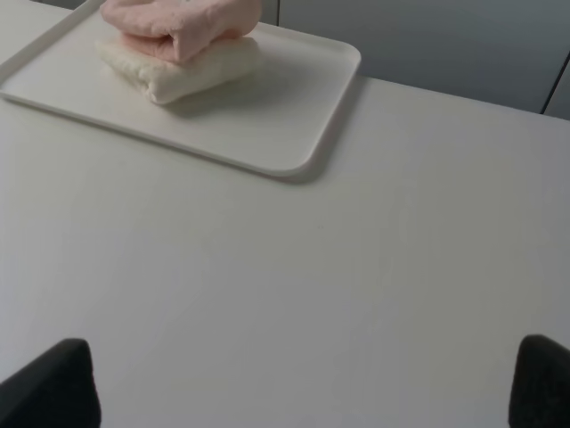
1. Is the spot at (560,271) or is the spot at (538,177) the farther one from the camera?
The spot at (538,177) is the farther one.
2. Is the spot at (374,240) or is the spot at (354,73) the farther one from the camera?
The spot at (354,73) is the farther one.
3. Is the spot at (561,249) or is the spot at (554,166) the farther one from the camera?
The spot at (554,166) is the farther one.
4. How far does the spot at (104,266) lie from the point of view of this shot, in centimeters?
Roughly 44.8cm from the viewpoint.
5. Can you measure the spot at (374,240) to the spot at (104,266), in centimeters?
Around 23.4cm, point to point.
